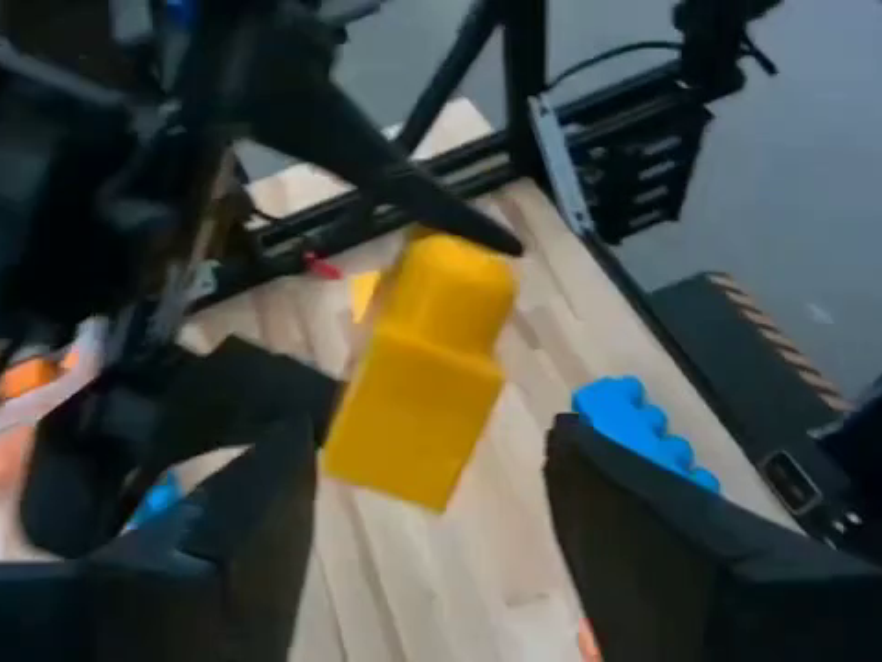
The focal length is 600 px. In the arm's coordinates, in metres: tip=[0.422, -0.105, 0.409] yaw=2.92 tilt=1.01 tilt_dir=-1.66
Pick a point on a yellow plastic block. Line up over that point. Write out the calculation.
Yellow plastic block: pixel (429, 376)
Spot straight below the gripper: (451, 499)
Error right in the image ≈ -0.001 m
Error up in the image ≈ 0.018 m
Image right, in the arm's axes = (cos(yaw), sin(yaw)) = (cos(2.92), sin(2.92)) = (-0.976, 0.220)
Image up, in the arm's axes = (-sin(yaw), cos(yaw)) = (-0.220, -0.976)
Move = error right × image right + error up × image up = -0.001 × (-0.976, 0.220) + 0.018 × (-0.220, -0.976) = (-0.003, -0.018) m
New position = tip + move = (0.422, -0.105) + (-0.003, -0.018) = (0.419, -0.123) m
Length of the move = √((-0.003)² + (-0.018)²) = 0.018 m
Already lined up (within 0.02 m)? 0.018 < 0.02, so yes
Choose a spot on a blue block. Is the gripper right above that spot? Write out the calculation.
Blue block: pixel (612, 405)
Spot straight below the gripper: (451, 499)
Error right in the image ≈ 0.112 m
Error up in the image ≈ 0.207 m
Image right, in the arm's axes = (cos(yaw), sin(yaw)) = (cos(2.92), sin(2.92)) = (-0.976, 0.220)
Image up, in the arm's axes = (-sin(yaw), cos(yaw)) = (-0.220, -0.976)
Move = error right × image right + error up × image up = 0.112 × (-0.976, 0.220) + 0.207 × (-0.220, -0.976) = (-0.155, -0.177) m
New position = tip + move = (0.422, -0.105) + (-0.155, -0.177) = (0.267, -0.282) m
Length of the move = √((-0.155)² + (-0.177)²) = 0.235 m
Lined up (within 0.02 m)? 0.235 ≥ 0.02, so no
